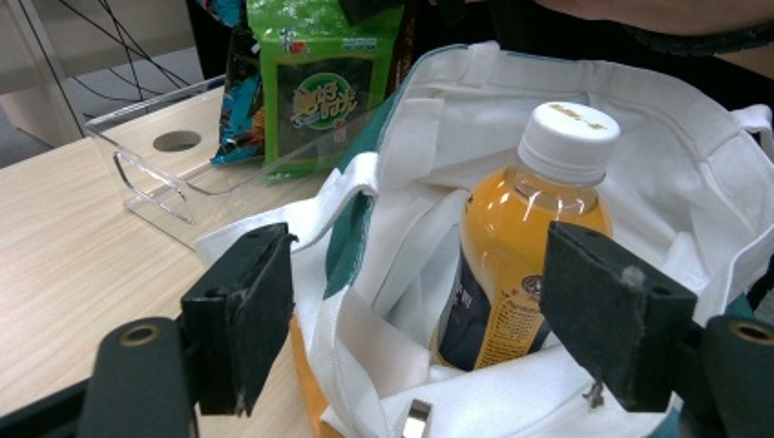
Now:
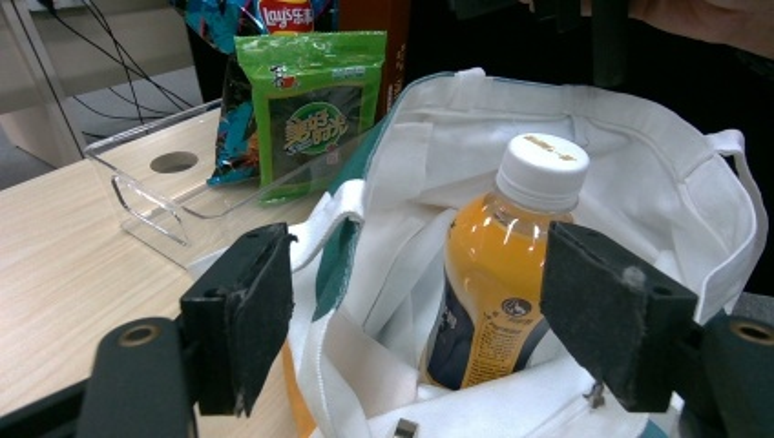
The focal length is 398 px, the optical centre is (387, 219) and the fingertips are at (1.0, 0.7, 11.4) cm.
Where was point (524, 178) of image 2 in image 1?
[550, 148]
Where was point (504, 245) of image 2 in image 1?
[524, 220]
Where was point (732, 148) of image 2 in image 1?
[760, 125]
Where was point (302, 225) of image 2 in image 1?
[311, 201]
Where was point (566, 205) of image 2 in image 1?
[594, 177]
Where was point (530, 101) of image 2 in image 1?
[544, 77]
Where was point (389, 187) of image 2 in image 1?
[399, 164]
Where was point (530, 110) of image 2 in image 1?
[544, 87]
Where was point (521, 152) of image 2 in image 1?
[547, 120]
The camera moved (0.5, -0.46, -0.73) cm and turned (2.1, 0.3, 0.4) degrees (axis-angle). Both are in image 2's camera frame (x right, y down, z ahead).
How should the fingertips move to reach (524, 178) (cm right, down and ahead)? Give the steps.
Same point in image 1: (550, 148)
Lens distortion: small
Corrected for the turn = (550, 148) rotated by (-2.1, -0.3, -0.4) degrees = (546, 162)
Disparity in x = 546 - 524 = 22 px
Pixels from centre = 546 - 387 = 159 px
Depth = (focal length * move right - pixels from centre * move ahead) / disparity = (398 * 0.5 - 159 * (-0.73)) / 22 = (199 - (-116.07)) / 22 = 315.07 / 22 = 14.3 cm
Right of the camera = (x - centre x) * depth / focal length = (524 - 387) * 14.3 / 398 = 4.9 cm
Down from the camera = (y - centre y) * depth / focal length = (178 - 219) * 14.3 / 398 = -1.5 cm
Offset = (right, down, depth) - fingertips = (4.9, -1.5, 14.3) - (1.0, 0.7, 11.4) = (3.9, -2.2, 2.9) cm
Between the fingers? no
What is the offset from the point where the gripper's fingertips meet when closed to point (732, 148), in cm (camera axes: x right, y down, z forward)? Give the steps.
Same point in image 1: (760, 125)
Lens distortion: small, but there's too little parallax to triangulate reliably
Depth by eye ≈ 23.8 cm
Right of the camera ≈ 20.9 cm
Down from the camera ≈ -4.3 cm
Offset = (right, down, depth) - fingertips = (20.9, -4.3, 23.8) - (1.0, 0.7, 11.4) = (19.9, -5.0, 12.4) cm
Between the fingers? no
